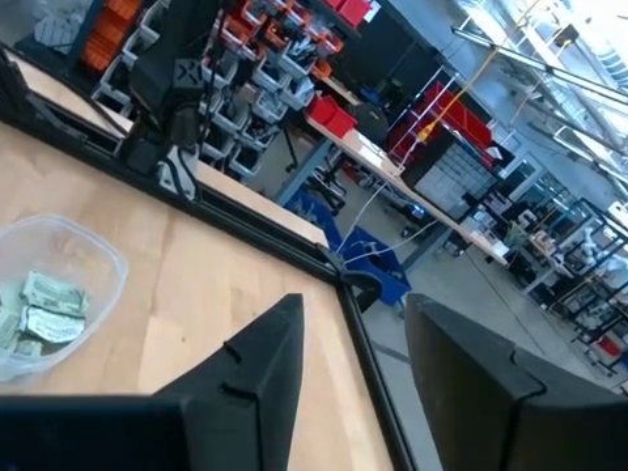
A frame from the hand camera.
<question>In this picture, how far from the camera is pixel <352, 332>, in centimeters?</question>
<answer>Along the camera's viewing axis, pixel <352, 332> is 63.6 centimeters out.</answer>
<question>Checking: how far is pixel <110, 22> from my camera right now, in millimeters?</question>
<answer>Looking through the camera, pixel <110, 22> is about 2084 millimeters away.</answer>
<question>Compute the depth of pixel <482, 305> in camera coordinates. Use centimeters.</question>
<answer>Pixel <482, 305> lies at roughly 459.5 centimeters from the camera.</answer>
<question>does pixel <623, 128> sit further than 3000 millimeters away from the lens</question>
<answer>yep</answer>
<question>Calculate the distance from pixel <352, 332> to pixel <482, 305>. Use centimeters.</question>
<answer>Pixel <482, 305> lies at a distance from pixel <352, 332> of about 438.4 centimeters.</answer>
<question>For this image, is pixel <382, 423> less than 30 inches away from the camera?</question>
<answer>yep</answer>
